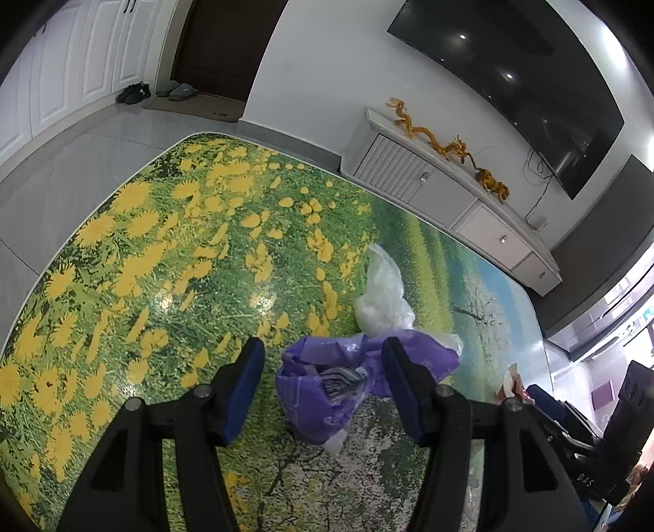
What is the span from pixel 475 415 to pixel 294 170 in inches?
10.52

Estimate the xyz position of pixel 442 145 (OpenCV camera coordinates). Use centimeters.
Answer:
(62.7, -68.5, 109.2)

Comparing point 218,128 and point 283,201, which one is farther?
point 218,128

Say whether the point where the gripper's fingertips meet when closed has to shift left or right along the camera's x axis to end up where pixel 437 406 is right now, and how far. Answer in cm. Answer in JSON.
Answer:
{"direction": "right", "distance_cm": 3.8}

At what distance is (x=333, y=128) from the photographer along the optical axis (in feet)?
3.753

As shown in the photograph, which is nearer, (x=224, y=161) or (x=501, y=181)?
(x=224, y=161)

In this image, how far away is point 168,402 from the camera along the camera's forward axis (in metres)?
0.068

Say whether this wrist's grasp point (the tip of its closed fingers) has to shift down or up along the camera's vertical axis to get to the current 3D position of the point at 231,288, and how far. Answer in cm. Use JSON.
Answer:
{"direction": "up", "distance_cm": 2.7}

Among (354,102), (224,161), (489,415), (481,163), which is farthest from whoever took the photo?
(481,163)

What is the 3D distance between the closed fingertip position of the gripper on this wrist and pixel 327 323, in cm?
3.2

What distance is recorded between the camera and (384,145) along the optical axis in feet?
2.971

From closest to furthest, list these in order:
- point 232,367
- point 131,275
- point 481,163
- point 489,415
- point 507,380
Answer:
point 489,415
point 232,367
point 131,275
point 507,380
point 481,163

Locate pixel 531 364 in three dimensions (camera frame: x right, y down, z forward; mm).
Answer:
(281, 120, 237)

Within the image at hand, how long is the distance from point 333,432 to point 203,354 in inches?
3.05

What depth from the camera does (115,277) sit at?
0.117 metres

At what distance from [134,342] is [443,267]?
288mm

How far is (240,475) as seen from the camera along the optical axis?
0.088 m

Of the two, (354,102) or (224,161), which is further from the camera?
(354,102)

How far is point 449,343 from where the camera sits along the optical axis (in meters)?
0.167

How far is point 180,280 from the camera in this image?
5.41 inches

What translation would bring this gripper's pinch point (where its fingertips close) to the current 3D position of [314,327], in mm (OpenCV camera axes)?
(-6, -2, 26)

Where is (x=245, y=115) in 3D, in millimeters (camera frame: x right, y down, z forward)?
(-427, -883, 1132)

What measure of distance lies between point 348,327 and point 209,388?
109 mm

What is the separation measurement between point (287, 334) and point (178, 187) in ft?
0.505

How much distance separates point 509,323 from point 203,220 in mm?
367

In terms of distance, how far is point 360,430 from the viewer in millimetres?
126

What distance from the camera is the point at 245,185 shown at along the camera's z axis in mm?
213
